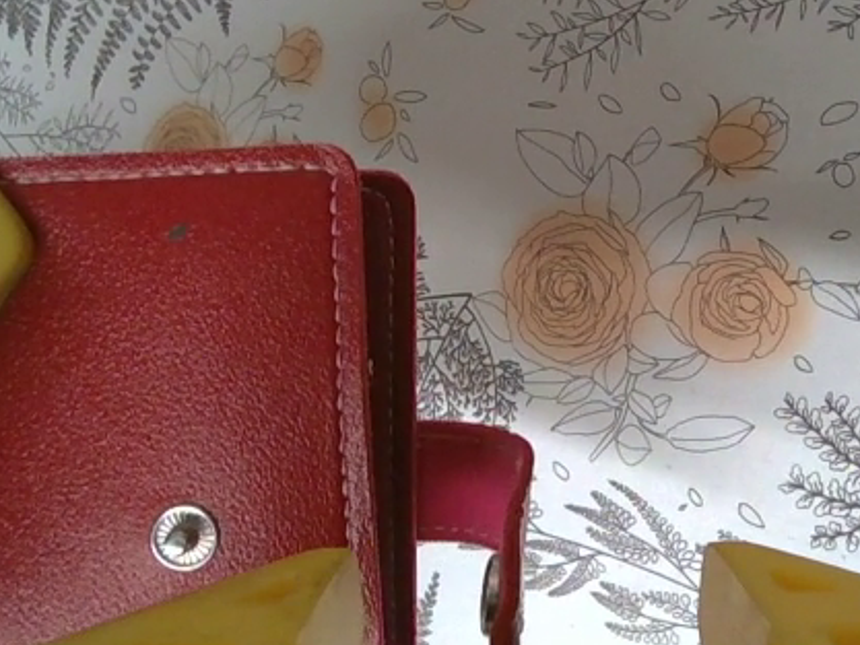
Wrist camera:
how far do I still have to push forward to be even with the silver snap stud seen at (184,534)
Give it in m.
Along the tool axis, the silver snap stud seen at (184,534) sits beyond the tool tip by 0.012 meters.
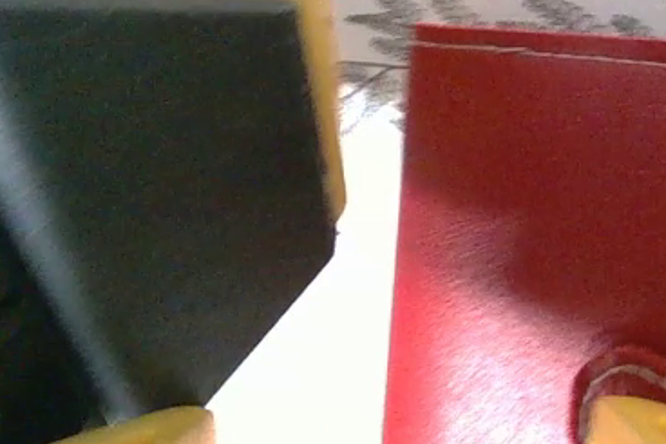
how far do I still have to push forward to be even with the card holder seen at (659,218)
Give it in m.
Along the tool axis, the card holder seen at (659,218) sits beyond the tool tip by 0.006 meters.
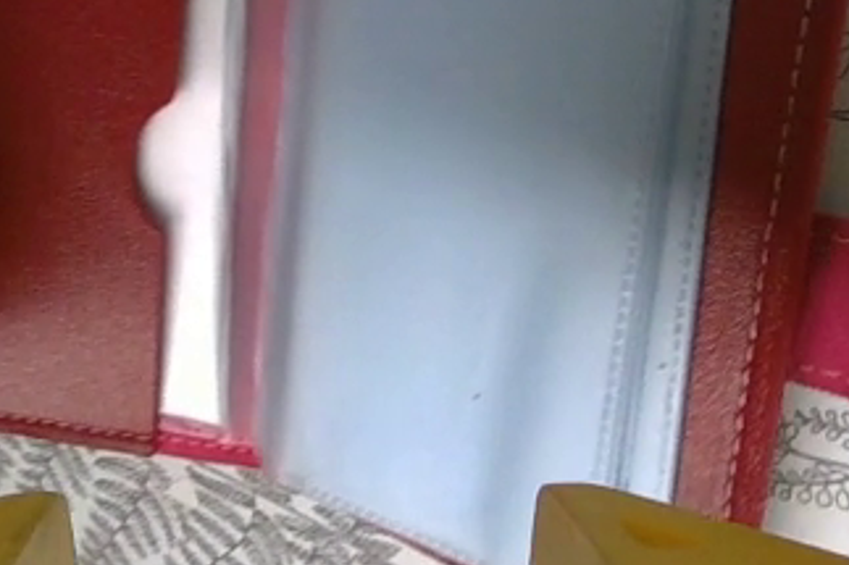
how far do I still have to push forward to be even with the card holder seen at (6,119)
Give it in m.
Along the tool axis, the card holder seen at (6,119) sits beyond the tool tip by 0.094 meters.
